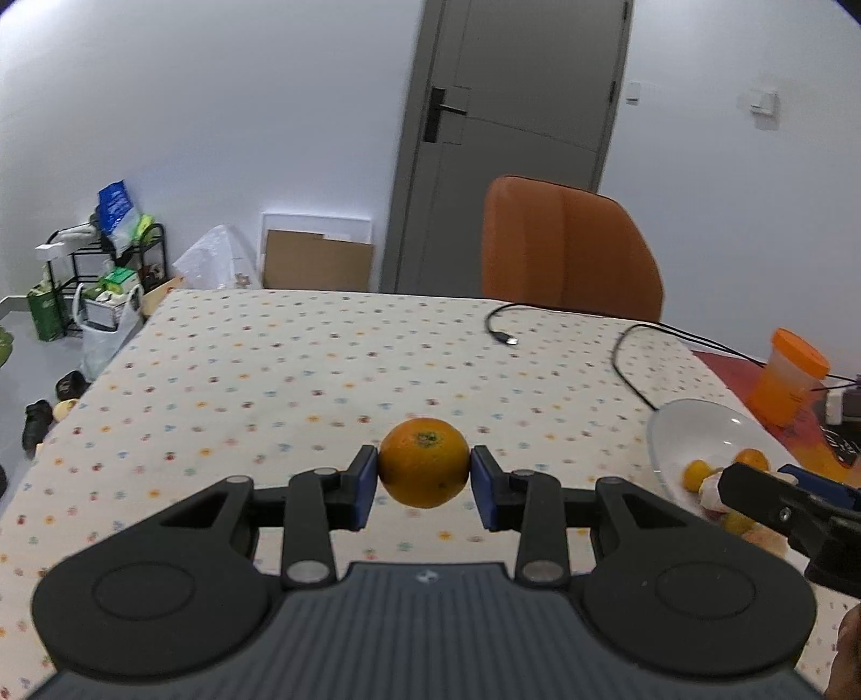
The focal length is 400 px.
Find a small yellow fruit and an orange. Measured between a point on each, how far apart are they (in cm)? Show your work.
Small yellow fruit: at (698, 470), depth ≈ 25.0 cm
Orange: at (423, 455), depth ≈ 13.3 cm
Gap in the image plane ≈ 21.9 cm
Depth gap = 25.0 - 13.3 = 11.7 cm
Straight-line distance = sqrt(gap in the image plane^2 + depth gap^2) = sqrt(21.9^2 + 11.7^2) = 24.8 cm
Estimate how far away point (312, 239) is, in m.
1.511
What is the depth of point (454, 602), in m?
0.053
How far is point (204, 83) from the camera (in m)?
1.131
